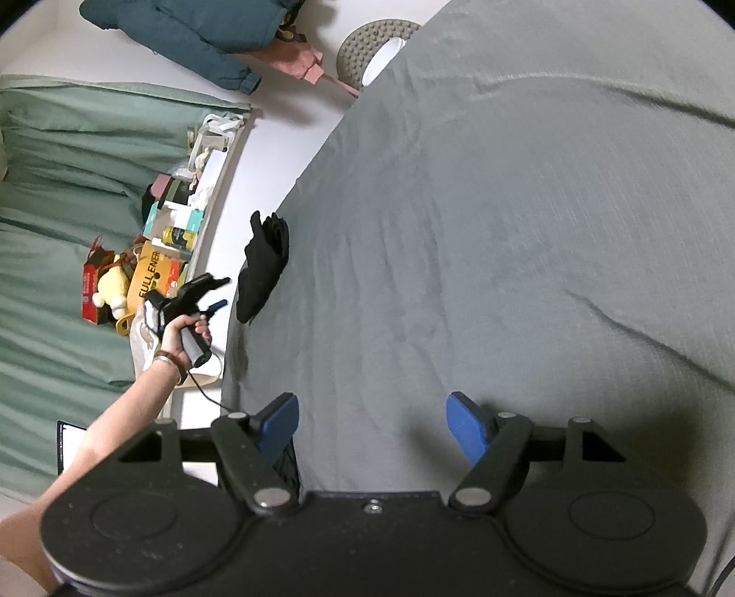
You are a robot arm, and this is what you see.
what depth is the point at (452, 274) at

Estimated at 23.5 cm.

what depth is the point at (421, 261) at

Estimated at 26.7 cm.

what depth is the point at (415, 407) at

Estimated at 24.0 cm.

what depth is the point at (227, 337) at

Estimated at 88.6 cm.

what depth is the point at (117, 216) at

Estimated at 124.1 cm.

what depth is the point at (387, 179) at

Estimated at 33.8 cm.

